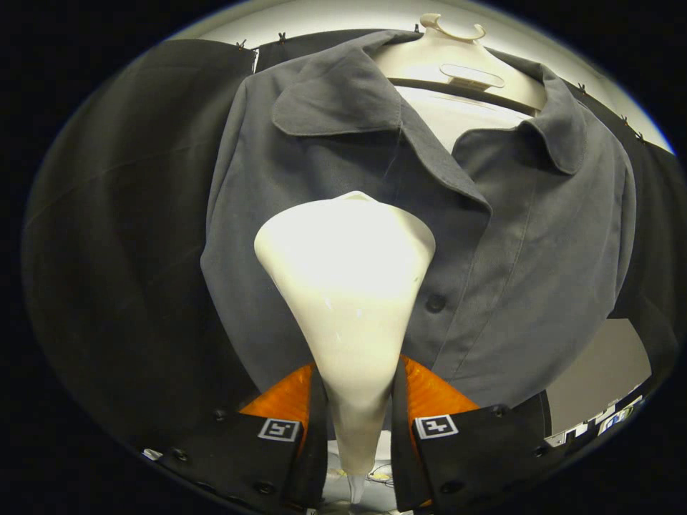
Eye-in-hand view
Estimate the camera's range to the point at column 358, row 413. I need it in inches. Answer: The range from the camera to the point at column 358, row 413 is 4.1 in.
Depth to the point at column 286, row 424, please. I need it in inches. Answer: Seen from the camera, the point at column 286, row 424 lies at a depth of 2.5 in.
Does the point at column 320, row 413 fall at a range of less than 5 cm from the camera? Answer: nope
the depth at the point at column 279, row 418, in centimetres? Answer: The point at column 279, row 418 lies at roughly 7.3 cm from the camera.
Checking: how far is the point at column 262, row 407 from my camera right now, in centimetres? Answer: The point at column 262, row 407 lies at roughly 8.0 cm from the camera.
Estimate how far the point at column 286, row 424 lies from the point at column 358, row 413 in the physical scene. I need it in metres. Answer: The Euclidean distance from the point at column 358, row 413 to the point at column 286, row 424 measures 0.057 m.
